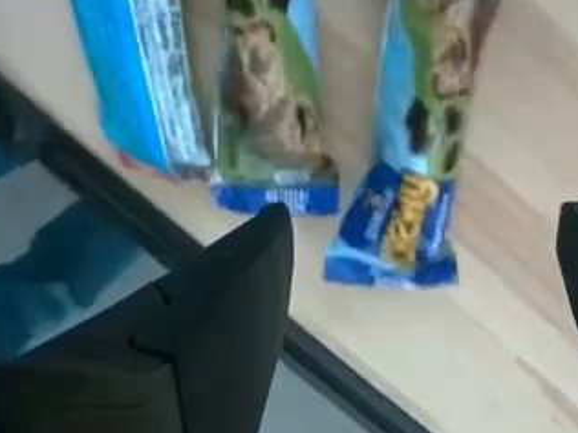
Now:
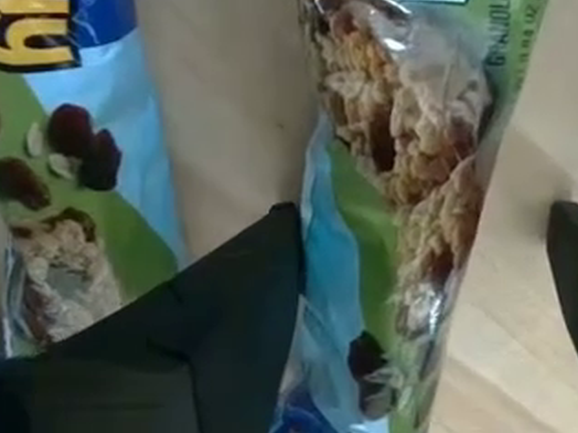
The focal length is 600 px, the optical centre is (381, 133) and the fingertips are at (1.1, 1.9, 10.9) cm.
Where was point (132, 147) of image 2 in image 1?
out of view
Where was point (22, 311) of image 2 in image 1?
[230, 89]
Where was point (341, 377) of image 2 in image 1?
[399, 131]
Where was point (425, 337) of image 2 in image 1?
[450, 100]
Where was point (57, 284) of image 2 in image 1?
[253, 66]
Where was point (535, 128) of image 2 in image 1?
out of view
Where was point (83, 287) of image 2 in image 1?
[265, 71]
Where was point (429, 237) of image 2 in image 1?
[452, 32]
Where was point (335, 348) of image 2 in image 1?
[397, 114]
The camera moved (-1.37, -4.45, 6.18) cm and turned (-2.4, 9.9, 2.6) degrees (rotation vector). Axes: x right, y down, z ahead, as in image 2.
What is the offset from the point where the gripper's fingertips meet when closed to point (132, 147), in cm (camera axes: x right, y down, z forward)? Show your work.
Same point in image 1: out of view, so can't triangulate
Depth by eye ≈ 8.9 cm
Right of the camera = (x − centre x) × depth / focal length = (132 − 381) × 8.9 / 600 = -3.7 cm
Down from the camera = (y − centre y) × depth / focal length = (147 − 133) × 8.9 / 600 = 0.2 cm
Offset = (right, down, depth) − fingertips = (-3.7, 0.2, 8.9) − (1.1, 1.9, 10.9) = (-4.8, -1.7, -2.0) cm
Would the fingertips close on that exact spot? no
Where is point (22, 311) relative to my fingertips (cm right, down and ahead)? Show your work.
Same point in image 1: (230, 89)
Lens distortion: small
Without the rotation = (230, 89) rotated by (2.4, -9.9, -2.6) degrees = (110, 70)
Shift in y = 70 − 311 = -241 px
Pixels from centre = 70 − 133 = -63 px
Depth = (focal length × move down − pixels from centre × move ahead) / shift = (600 × (-4.45) − (-63) × 6.18) / (-241) = (-2670 − (-389.34)) / (-241) = -2280.66 / (-241) = 9.5 cm
Right of the camera = (x − centre x) × depth / focal length = (22 − 381) × 9.5 / 600 = -5.7 cm
Down from the camera = (y − centre y) × depth / focal length = (311 − 133) × 9.5 / 600 = 2.8 cm
Offset = (right, down, depth) − fingertips = (-5.7, 2.8, 9.5) − (1.1, 1.9, 10.9) = (-6.8, 0.9, -1.4) cm
Would the fingertips close on that exact spot? no
